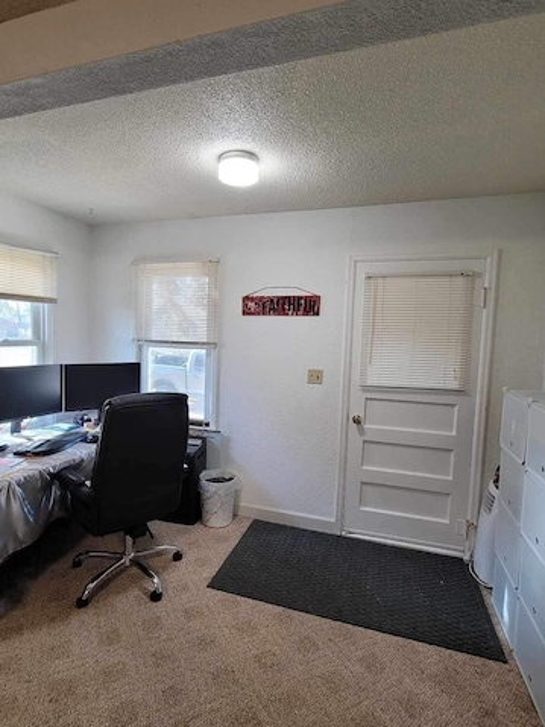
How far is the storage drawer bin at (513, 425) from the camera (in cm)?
195.3
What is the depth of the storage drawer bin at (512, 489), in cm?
197.0
